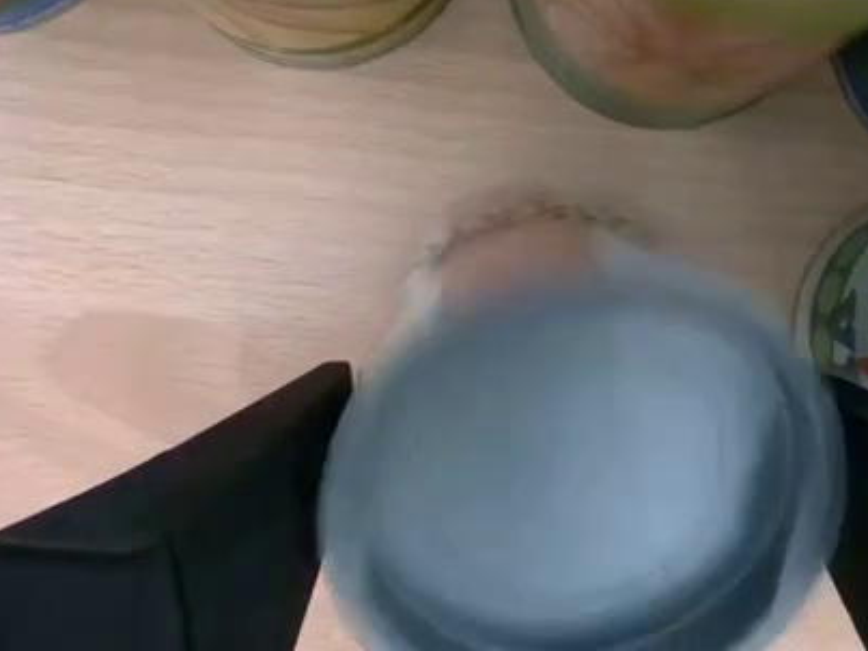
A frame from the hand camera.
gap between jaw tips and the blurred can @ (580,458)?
22 mm
